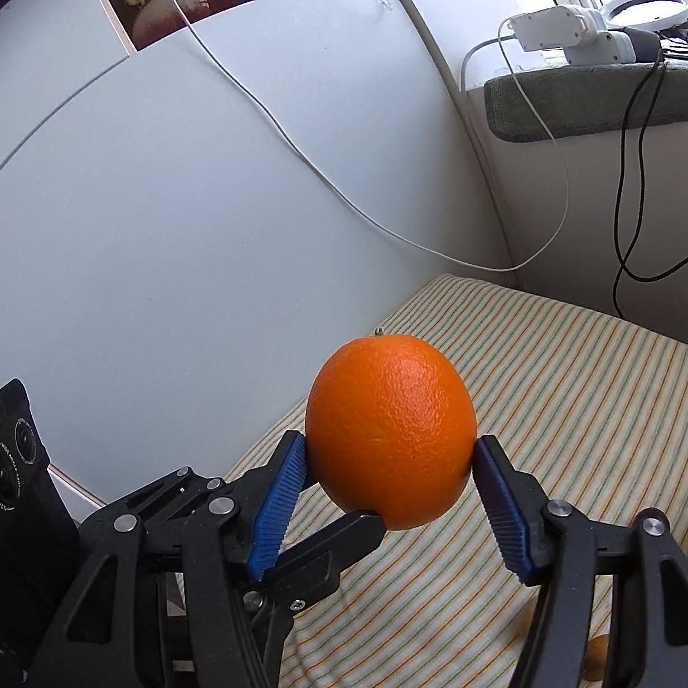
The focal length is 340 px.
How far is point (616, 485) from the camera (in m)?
0.16
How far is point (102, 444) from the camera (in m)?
0.24
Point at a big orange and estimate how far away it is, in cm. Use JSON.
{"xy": [391, 421], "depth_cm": 10.2}
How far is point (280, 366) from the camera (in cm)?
33.6
